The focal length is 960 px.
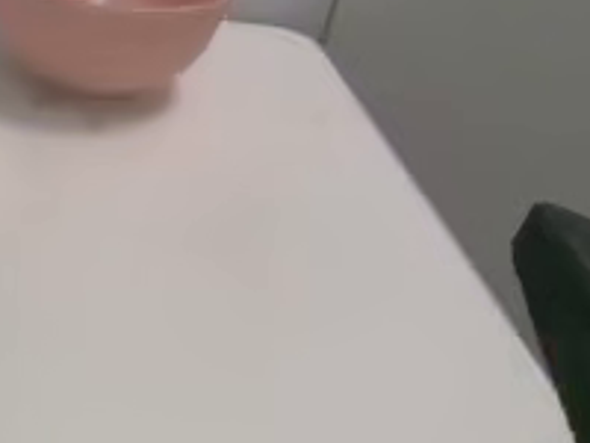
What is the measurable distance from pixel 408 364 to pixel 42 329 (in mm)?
159

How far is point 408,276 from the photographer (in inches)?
19.20

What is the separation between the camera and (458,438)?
403mm

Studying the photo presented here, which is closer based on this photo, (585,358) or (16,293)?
(585,358)

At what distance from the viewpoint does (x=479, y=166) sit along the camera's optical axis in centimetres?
85.7

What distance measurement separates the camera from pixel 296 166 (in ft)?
1.788

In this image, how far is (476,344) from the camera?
45.8 centimetres

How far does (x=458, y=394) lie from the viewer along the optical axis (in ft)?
1.398

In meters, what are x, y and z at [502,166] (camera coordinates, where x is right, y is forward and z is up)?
(0.167, 0.864, 0.045)

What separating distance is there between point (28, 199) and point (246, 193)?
0.116 metres

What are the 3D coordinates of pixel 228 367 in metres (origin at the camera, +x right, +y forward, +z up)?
(-0.028, 0.396, -0.060)

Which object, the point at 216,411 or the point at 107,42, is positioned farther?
the point at 107,42

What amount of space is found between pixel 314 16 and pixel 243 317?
362mm

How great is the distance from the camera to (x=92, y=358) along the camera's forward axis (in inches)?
14.74

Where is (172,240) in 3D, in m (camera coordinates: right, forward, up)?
(-0.059, 0.454, -0.009)

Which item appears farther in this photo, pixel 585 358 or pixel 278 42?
pixel 278 42

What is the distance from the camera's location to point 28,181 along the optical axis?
1.515 feet

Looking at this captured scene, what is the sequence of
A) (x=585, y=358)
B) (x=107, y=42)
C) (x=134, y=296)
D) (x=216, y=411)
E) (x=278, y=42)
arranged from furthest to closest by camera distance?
1. (x=278, y=42)
2. (x=107, y=42)
3. (x=134, y=296)
4. (x=216, y=411)
5. (x=585, y=358)

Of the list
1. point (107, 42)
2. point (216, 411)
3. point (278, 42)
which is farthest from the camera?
point (278, 42)

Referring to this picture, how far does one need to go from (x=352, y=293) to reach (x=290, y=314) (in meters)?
0.039

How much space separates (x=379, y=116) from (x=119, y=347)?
17.83 inches

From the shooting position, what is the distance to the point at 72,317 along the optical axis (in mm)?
390

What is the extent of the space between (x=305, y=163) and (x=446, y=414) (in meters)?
0.186
